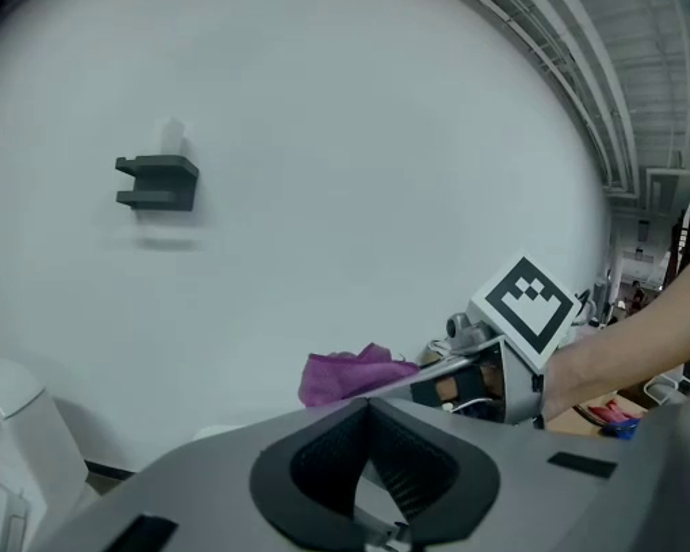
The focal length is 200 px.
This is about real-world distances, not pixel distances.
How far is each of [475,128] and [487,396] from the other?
2.884 feet

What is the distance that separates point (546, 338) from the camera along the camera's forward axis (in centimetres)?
9.7

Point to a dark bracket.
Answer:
(157, 181)

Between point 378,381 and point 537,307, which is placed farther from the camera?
point 378,381

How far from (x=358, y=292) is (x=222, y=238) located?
369 millimetres

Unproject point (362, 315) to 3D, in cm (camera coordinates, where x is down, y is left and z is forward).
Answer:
(11.4, -5.0, 58.1)

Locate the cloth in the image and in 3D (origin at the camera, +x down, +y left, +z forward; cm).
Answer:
(351, 375), at (7.9, -0.4, 15.1)

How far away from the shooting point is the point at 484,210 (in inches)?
25.78

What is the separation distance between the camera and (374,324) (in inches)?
23.56

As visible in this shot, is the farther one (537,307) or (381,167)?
(381,167)

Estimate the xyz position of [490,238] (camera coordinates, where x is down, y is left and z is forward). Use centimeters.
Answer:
(-16.2, -56.0, 68.4)

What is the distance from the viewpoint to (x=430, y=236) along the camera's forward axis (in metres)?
0.604

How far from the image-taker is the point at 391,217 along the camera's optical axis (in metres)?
0.556

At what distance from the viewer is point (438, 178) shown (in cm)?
57.9

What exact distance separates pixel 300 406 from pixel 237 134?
30.13 inches

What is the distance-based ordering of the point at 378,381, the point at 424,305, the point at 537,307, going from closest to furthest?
the point at 537,307, the point at 378,381, the point at 424,305

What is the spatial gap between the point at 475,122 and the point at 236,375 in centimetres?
114.8

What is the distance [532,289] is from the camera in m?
0.113

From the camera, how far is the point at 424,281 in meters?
0.626
